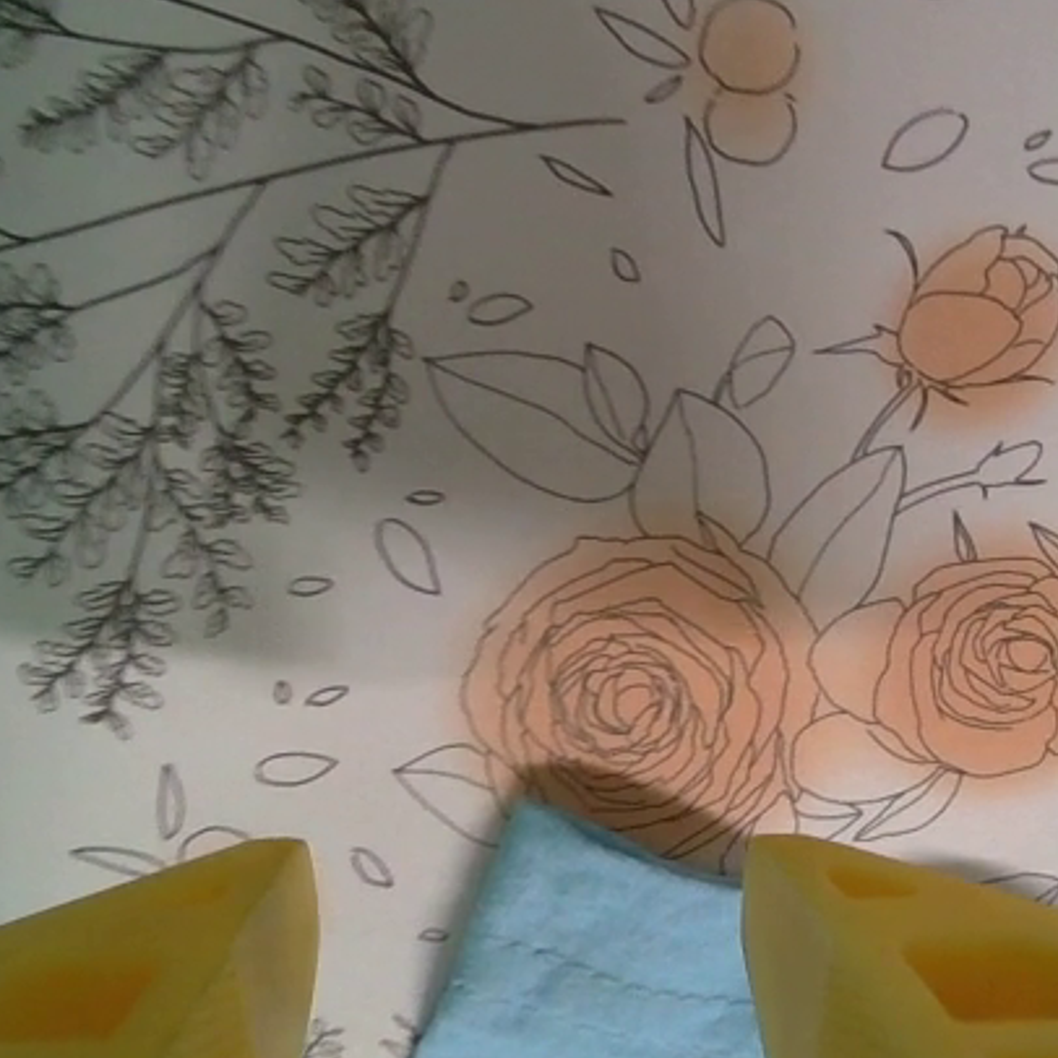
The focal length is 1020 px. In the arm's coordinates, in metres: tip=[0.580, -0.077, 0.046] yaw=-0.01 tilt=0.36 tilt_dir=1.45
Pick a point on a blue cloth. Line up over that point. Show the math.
Blue cloth: pixel (595, 1015)
Spot straight below the gripper: (523, 791)
Offset right in the image ≈ 0.008 m
Offset up in the image ≈ -0.029 m
Image right, in the arm's axes = (cos(yaw), sin(yaw)) = (cos(-0.01), sin(-0.01)) = (1.000, -0.010)
Image up, in the arm's axes = (-sin(yaw), cos(yaw)) = (0.010, 1.000)
Move = offset right * image right + offset up * image up = 0.008 * (1.000, -0.010) + (-0.029) * (0.010, 1.000) = (0.008, -0.029) m
Goal = tip + move = (0.580, -0.077) + (0.008, -0.029) = (0.588, -0.106) m
Distance to move = sqrt(0.008^2 + (-0.029)^2) = 0.030 m
Already lined up (within 0.02 m)? 0.030 >= 0.02, so no
